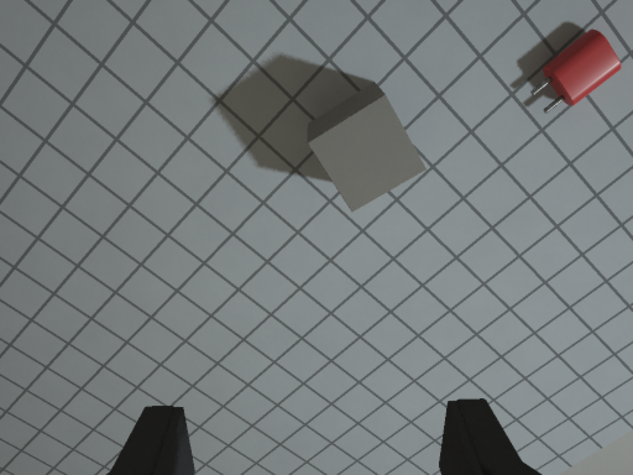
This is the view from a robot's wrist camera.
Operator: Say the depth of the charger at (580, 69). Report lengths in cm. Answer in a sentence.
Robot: The range from the camera to the charger at (580, 69) is 36.7 cm.
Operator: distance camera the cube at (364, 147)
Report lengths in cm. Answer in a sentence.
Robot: The z-distance from the camera to the cube at (364, 147) is 34.8 cm.
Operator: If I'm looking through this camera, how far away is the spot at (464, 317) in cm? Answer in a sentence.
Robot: The distance between the lens and the spot at (464, 317) is 48.8 cm.
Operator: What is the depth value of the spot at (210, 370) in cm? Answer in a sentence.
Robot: The spot at (210, 370) has a depth from the camera of 51.3 cm.
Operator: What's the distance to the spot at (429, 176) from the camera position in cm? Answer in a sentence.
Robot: The camera's distance to the spot at (429, 176) comes out to 42.4 cm.
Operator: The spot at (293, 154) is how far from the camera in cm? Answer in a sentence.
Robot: Seen from the camera, the spot at (293, 154) lies at a depth of 41.4 cm.
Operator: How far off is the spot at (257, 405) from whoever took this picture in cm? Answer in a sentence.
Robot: The spot at (257, 405) appears at a camera distance of 53.4 cm.
